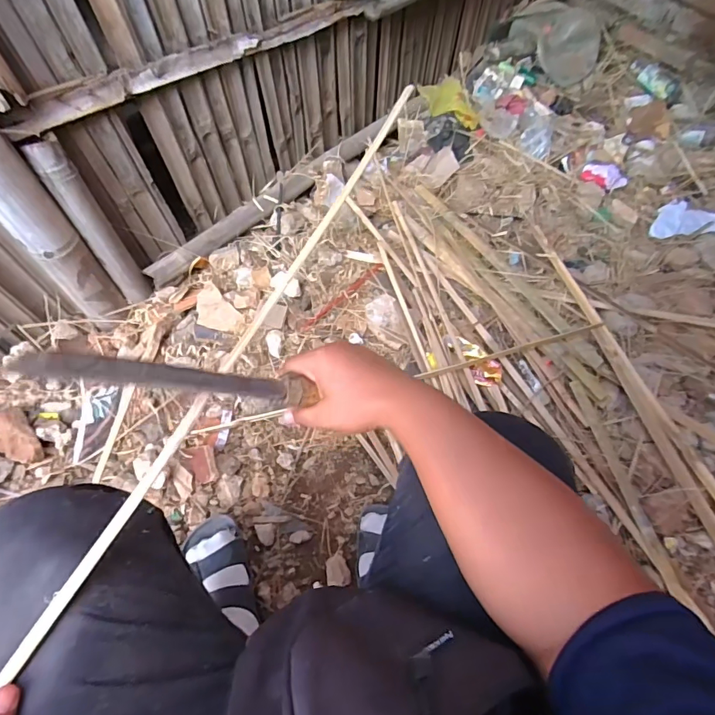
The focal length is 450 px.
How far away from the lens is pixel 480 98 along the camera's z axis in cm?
121.4

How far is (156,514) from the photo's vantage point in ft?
1.44

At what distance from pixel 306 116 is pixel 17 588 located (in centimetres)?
94.7

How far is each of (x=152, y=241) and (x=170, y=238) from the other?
0.03m

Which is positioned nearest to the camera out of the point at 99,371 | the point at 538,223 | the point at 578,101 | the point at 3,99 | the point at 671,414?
the point at 99,371

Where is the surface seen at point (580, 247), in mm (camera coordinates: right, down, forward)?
(513, -254, 1037)

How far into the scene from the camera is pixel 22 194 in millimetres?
632

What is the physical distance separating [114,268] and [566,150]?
108.4 centimetres

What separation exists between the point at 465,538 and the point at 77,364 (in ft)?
1.09

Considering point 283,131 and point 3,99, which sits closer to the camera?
point 3,99

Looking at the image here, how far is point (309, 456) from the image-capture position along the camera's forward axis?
0.82 m

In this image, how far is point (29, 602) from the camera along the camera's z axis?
0.34 meters

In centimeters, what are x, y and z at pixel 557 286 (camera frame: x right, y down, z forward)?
(42.7, -15.1, 96.4)

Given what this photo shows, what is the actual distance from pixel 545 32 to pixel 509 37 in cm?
10.2

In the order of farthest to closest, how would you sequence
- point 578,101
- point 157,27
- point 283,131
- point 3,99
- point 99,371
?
point 578,101 > point 283,131 > point 157,27 > point 3,99 > point 99,371

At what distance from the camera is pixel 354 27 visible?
3.069 feet

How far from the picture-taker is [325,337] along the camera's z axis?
36.08 inches

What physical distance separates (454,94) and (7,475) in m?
1.31

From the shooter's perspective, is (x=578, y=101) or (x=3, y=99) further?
(x=578, y=101)

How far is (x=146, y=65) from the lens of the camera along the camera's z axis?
68.3 cm

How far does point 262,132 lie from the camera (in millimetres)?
917

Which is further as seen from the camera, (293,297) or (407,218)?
(407,218)

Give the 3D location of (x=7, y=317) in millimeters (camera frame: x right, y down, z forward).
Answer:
(-620, -71, 799)
